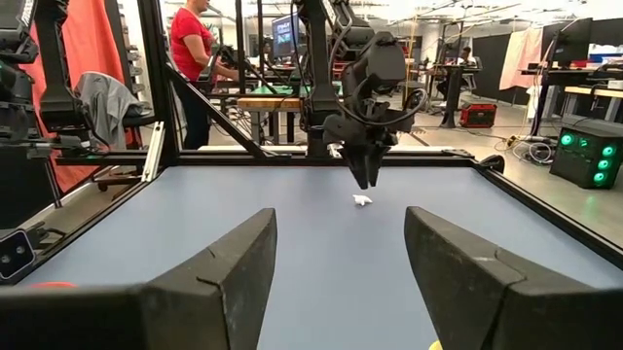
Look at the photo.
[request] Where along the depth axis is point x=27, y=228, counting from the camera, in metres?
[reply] About 0.390 metres
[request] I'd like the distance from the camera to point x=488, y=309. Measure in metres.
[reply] About 0.065 metres
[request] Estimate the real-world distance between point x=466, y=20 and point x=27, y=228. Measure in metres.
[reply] About 4.815 metres
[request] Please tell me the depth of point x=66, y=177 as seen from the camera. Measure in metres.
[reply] About 2.456 metres
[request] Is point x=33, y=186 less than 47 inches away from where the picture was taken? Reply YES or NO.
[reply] NO
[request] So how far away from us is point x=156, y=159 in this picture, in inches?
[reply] About 27.3 inches
